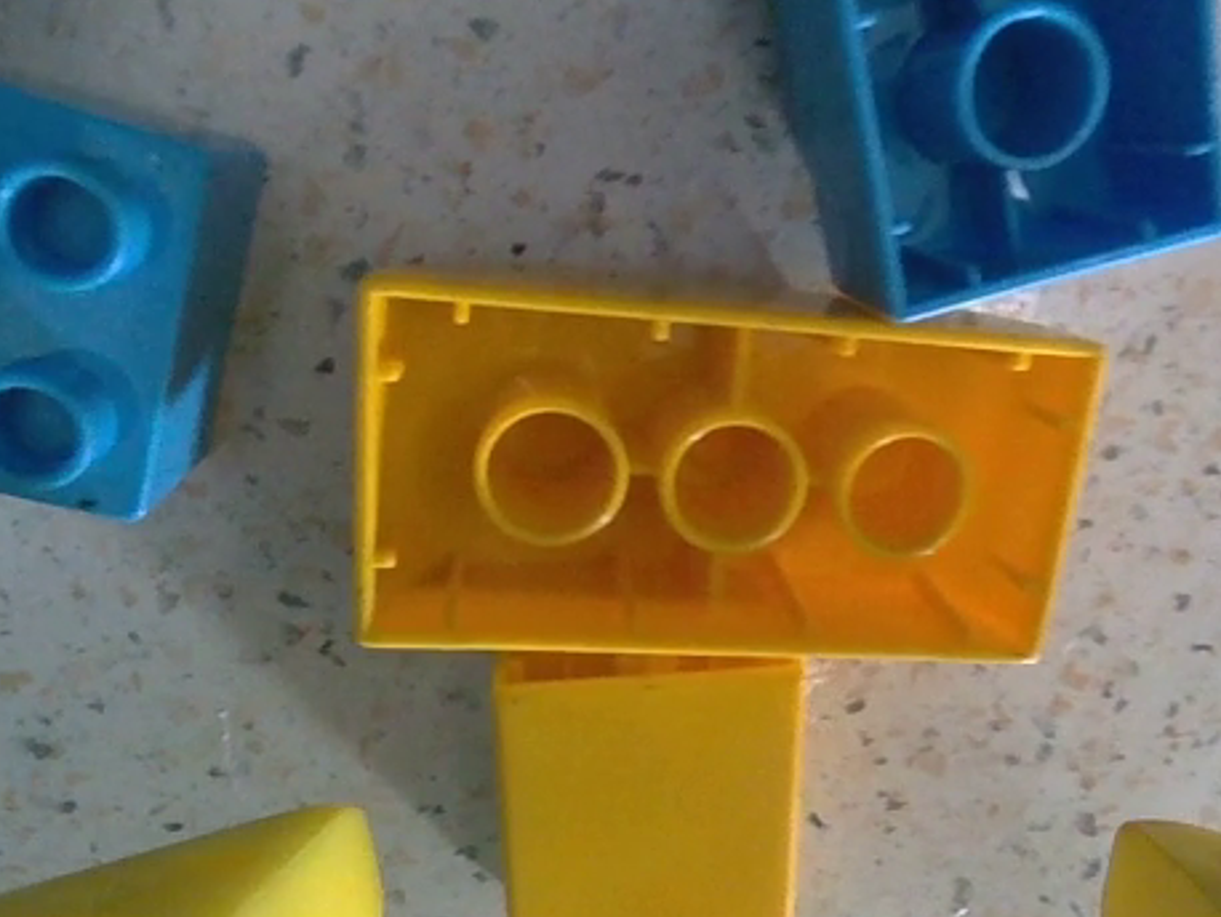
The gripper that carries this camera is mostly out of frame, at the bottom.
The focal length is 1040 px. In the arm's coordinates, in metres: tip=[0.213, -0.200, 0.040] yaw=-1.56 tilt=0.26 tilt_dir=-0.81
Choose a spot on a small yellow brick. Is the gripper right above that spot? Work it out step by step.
Small yellow brick: pixel (651, 814)
Going straight down, the gripper lands at: (711, 777)
Offset right in the picture ≈ -0.006 m
Offset up in the picture ≈ -0.004 m
Picture right, in the arm's axes = (cos(yaw), sin(yaw)) = (cos(-1.56), sin(-1.56)) = (0.011, -1.000)
Picture up, in the arm's axes = (-sin(yaw), cos(yaw)) = (1.000, 0.011)
Move = offset right · picture right + offset up · picture up = -0.006 · (0.011, -1.000) + (-0.004) · (1.000, 0.011) = (-0.004, 0.006) m
Target = tip + move = (0.213, -0.200) + (-0.004, 0.006) = (0.209, -0.194) m
Length of the move = √((-0.004)² + 0.006²) = 0.007 m
Lined up (within 0.02 m)? 0.007 < 0.02, so yes
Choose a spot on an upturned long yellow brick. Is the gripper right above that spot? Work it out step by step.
Upturned long yellow brick: pixel (726, 481)
Going straight down, the gripper lands at: (711, 777)
Offset right in the picture ≈ 0.001 m
Offset up in the picture ≈ 0.033 m
Picture right, in the arm's axes = (cos(yaw), sin(yaw)) = (cos(-1.56), sin(-1.56)) = (0.011, -1.000)
Picture up, in the arm's axes = (-sin(yaw), cos(yaw)) = (1.000, 0.011)
Move = offset right · picture right + offset up · picture up = 0.001 · (0.011, -1.000) + 0.033 · (1.000, 0.011) = (0.033, -0.001) m
Target = tip + move = (0.213, -0.200) + (0.033, -0.001) = (0.246, -0.201) m
Length of the move = √(0.033² + (-0.001)²) = 0.033 m
Lined up (within 0.02 m)? 0.033 ≥ 0.02, so no
